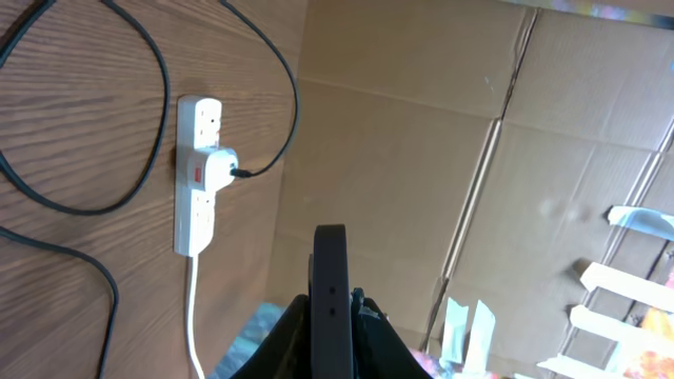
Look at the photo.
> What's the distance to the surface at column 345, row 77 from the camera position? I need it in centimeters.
72.9 centimetres
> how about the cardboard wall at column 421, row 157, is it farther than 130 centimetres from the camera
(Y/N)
N
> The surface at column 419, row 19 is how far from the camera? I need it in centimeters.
67.3 centimetres
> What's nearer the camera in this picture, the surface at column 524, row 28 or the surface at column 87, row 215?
the surface at column 87, row 215
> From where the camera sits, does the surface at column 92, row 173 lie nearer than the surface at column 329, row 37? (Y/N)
Y
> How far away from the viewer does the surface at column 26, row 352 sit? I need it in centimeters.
27.8 centimetres
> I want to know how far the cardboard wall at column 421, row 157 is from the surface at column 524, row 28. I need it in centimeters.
30.7 centimetres
